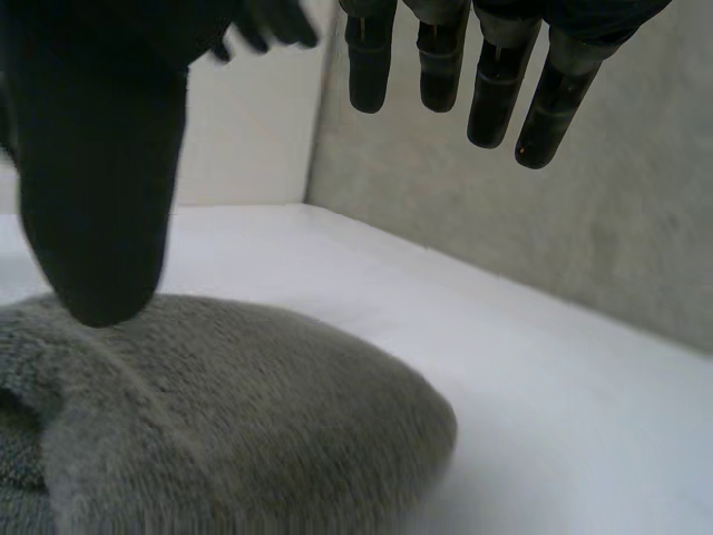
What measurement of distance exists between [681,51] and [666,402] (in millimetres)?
419

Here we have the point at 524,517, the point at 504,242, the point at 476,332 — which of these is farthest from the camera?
the point at 504,242

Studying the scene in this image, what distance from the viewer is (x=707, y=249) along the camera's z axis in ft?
1.751

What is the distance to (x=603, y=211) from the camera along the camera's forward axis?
60.4 cm

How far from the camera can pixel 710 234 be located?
53.0 cm

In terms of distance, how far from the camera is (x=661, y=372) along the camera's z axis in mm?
475

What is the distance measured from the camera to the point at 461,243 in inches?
29.64

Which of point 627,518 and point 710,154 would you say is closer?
point 627,518

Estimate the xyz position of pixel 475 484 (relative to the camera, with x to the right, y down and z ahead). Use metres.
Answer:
(0.073, 0.132, 0.262)

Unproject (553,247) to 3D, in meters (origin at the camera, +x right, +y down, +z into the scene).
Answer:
(0.300, -0.024, 0.655)

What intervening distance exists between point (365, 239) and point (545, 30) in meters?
0.420

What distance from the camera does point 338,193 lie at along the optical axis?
930mm

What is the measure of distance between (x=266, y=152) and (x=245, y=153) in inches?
1.87

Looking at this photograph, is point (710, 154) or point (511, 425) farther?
point (710, 154)

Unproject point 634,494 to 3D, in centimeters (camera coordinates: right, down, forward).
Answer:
(18.0, 14.8, 27.8)

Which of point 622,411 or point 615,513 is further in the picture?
point 622,411

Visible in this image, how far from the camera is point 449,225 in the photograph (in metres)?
0.764

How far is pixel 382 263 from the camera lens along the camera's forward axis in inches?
26.53

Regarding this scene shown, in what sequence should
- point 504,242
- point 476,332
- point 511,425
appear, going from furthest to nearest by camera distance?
point 504,242
point 476,332
point 511,425

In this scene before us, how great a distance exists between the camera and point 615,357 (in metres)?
0.492

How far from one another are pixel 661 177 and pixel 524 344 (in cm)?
29.6

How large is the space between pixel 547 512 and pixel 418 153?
0.638 metres

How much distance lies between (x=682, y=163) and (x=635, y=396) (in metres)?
0.316
